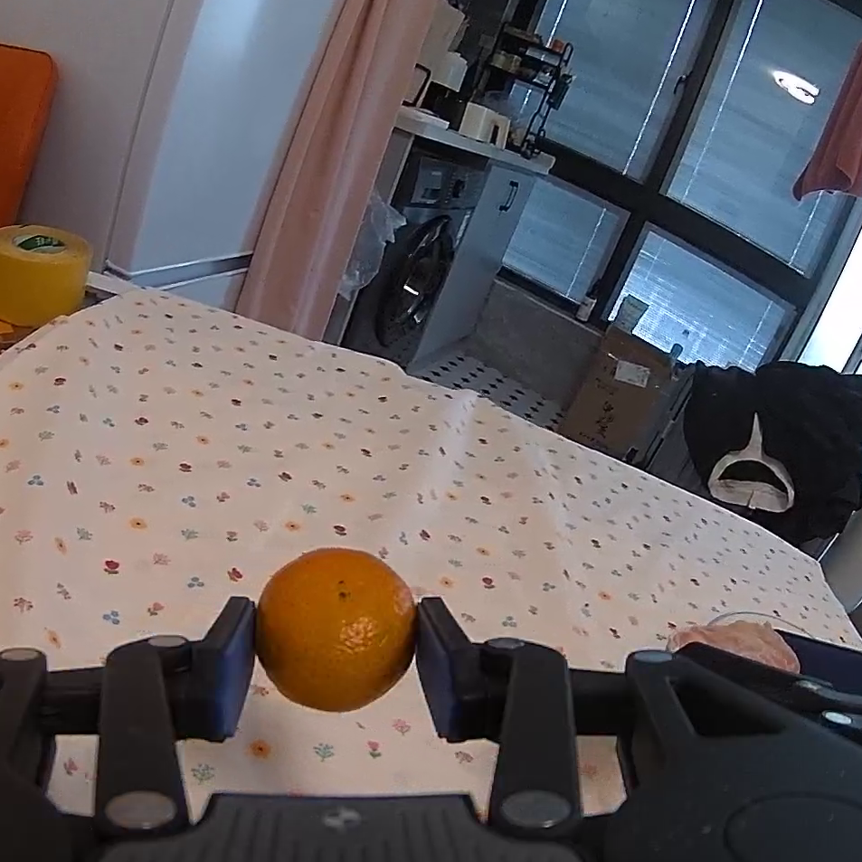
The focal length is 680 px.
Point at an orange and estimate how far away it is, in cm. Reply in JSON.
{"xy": [337, 618], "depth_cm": 13.5}
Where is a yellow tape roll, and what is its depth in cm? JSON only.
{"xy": [36, 267], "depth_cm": 41.0}
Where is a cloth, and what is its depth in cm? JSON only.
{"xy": [156, 450], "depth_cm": 35.6}
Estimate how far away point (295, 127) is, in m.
1.09
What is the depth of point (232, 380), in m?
0.45
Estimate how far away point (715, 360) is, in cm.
252.4
